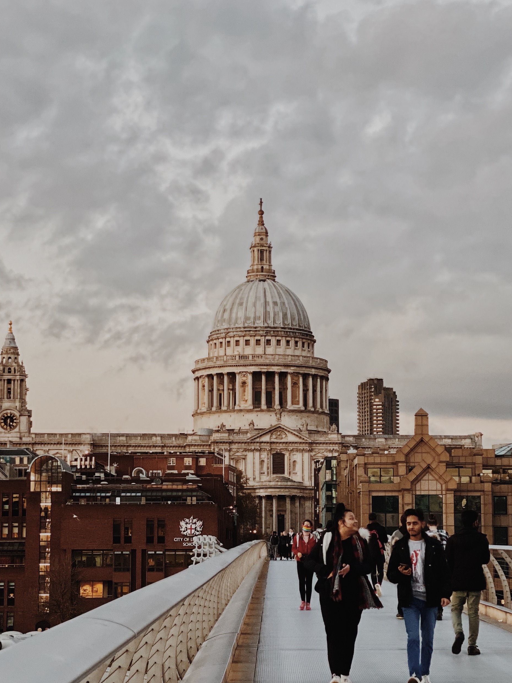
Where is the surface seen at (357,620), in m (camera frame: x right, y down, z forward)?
(1.06, 2.92, 11.63)

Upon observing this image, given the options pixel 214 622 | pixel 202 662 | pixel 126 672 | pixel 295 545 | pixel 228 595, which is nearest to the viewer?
pixel 126 672

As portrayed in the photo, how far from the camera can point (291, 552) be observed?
212ft

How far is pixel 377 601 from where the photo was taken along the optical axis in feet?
37.6

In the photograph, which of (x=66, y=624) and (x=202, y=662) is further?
(x=202, y=662)

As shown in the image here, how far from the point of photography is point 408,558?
12.4m

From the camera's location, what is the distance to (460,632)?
15178 mm

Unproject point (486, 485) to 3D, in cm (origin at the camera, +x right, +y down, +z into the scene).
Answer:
(1526, 957, 7376)

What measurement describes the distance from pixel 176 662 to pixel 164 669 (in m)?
1.57

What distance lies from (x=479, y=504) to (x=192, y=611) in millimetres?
63116

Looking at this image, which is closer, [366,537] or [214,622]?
[366,537]

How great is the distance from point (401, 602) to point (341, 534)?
104 centimetres

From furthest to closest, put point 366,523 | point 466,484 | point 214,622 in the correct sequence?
point 466,484 → point 366,523 → point 214,622

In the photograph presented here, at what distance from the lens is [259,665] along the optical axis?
45.7ft

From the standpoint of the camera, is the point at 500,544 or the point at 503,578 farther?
the point at 500,544

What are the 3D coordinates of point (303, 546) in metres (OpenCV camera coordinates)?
(1.11, 4.77, 25.93)

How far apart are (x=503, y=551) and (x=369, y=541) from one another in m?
6.37

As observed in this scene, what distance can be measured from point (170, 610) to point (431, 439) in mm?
67674

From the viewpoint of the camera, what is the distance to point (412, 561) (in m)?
12.5

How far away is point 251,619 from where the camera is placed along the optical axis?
21.0 meters

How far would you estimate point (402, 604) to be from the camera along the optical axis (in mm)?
11986

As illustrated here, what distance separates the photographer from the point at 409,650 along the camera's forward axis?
11.8 meters

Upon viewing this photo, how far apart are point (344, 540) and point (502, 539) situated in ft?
216
